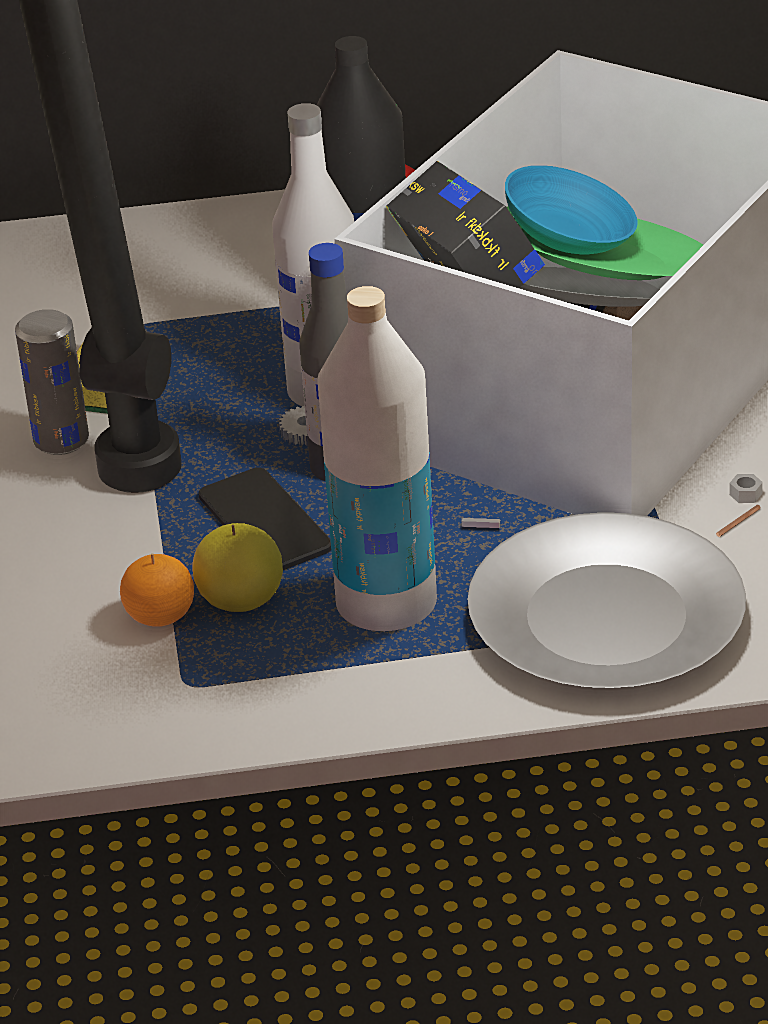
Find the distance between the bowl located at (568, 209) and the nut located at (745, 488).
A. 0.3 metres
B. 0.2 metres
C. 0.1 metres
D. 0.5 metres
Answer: A
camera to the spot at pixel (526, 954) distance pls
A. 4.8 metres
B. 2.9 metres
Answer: B
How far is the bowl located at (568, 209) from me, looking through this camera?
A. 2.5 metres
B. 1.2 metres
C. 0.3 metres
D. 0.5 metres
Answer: A
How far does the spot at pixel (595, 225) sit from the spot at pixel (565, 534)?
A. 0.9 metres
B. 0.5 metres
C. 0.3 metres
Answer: C
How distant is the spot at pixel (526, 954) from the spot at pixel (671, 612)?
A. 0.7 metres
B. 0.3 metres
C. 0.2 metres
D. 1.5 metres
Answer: A
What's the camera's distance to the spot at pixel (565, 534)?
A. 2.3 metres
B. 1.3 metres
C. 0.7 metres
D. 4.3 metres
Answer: A
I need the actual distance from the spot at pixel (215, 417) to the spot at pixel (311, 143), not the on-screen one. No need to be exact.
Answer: 0.3 metres.
